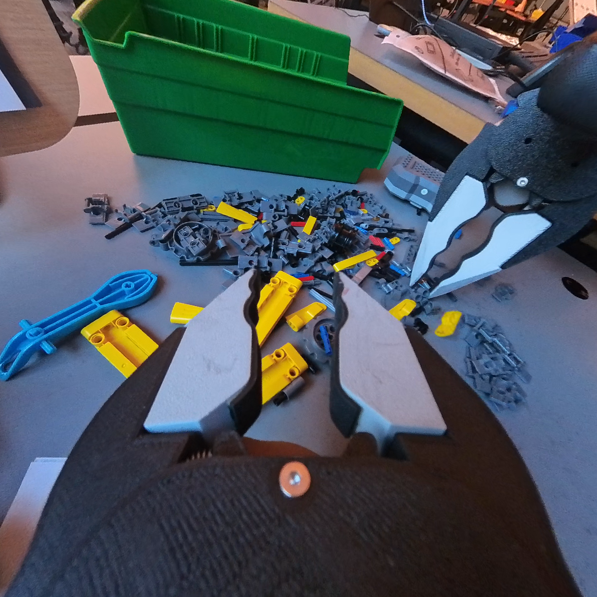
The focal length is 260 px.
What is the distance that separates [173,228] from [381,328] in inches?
7.49

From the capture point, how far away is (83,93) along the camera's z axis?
1.040ft

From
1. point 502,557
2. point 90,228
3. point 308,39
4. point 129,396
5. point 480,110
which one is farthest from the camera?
point 480,110

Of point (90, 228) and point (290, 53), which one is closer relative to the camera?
point (90, 228)

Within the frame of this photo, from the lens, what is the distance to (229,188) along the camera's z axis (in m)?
0.282

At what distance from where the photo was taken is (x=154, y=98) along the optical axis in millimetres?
233

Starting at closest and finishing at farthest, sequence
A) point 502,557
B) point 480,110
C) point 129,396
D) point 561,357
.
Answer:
point 502,557 → point 129,396 → point 561,357 → point 480,110

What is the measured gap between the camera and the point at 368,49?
17.39 inches

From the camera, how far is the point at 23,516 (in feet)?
0.387

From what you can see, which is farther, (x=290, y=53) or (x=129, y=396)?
(x=290, y=53)

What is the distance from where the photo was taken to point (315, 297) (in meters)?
0.226

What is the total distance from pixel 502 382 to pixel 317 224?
216 mm

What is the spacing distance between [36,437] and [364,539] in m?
0.176

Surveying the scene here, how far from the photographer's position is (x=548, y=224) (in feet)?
0.590

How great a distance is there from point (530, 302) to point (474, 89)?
356mm

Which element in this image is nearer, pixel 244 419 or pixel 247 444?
pixel 244 419

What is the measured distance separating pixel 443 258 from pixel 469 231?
90 millimetres

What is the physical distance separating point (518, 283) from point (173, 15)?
1.754ft

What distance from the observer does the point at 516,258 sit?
19.6cm

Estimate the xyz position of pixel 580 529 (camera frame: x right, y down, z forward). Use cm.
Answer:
(18.4, 15.2, 17.2)

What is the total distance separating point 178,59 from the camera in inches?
8.33

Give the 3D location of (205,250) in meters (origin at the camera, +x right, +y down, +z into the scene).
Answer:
(-0.075, -0.039, 0.210)

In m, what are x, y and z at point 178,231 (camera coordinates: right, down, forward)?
(-0.098, -0.054, 0.212)
